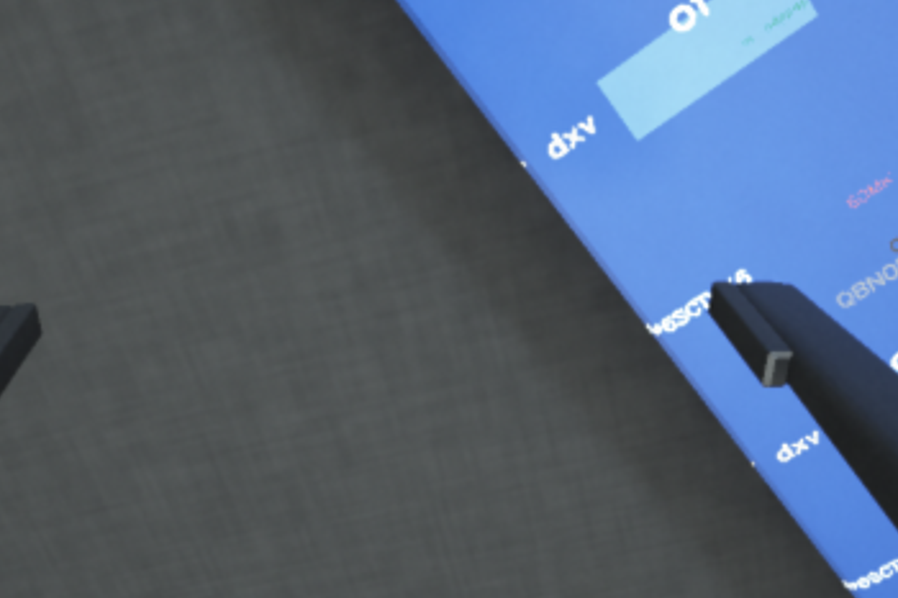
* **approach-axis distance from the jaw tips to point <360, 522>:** 42 millimeters
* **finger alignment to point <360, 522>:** left 3 millimeters; down 75 millimeters
